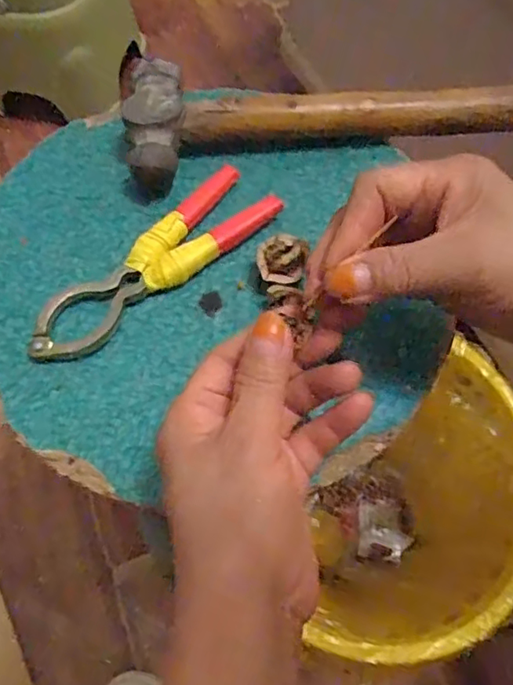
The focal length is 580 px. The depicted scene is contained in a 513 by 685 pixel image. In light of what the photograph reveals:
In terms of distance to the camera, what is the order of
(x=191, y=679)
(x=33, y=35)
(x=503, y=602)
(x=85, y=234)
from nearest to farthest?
(x=191, y=679) → (x=85, y=234) → (x=503, y=602) → (x=33, y=35)

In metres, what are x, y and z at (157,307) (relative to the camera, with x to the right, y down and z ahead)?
(-0.057, -0.020, 0.328)

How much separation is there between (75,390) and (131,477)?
0.057 meters

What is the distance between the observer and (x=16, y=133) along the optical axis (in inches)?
38.01

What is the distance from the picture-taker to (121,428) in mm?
297

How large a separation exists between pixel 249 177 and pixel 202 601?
0.252 meters

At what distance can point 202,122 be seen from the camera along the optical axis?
14.13 inches

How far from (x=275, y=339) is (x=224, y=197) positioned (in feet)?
0.478

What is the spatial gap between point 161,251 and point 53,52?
2.420ft

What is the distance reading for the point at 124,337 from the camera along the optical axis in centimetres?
32.0

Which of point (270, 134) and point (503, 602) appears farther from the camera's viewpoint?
point (503, 602)

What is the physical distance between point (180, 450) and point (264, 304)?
0.404ft

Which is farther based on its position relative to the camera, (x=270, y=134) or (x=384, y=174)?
(x=270, y=134)

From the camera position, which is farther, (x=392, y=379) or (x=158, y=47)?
(x=158, y=47)

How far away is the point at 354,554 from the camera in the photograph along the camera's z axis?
63.9cm

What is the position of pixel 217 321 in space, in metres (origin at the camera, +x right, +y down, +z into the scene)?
(-0.022, -0.012, 0.325)

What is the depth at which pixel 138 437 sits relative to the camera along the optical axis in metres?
0.295

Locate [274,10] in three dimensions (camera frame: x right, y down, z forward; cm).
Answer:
(3.7, -66.5, 112.2)

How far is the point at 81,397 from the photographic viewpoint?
0.998 feet

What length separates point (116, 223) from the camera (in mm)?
353

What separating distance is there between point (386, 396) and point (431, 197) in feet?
0.353

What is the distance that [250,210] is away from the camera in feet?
1.130

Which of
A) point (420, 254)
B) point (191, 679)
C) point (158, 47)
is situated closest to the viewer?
point (191, 679)
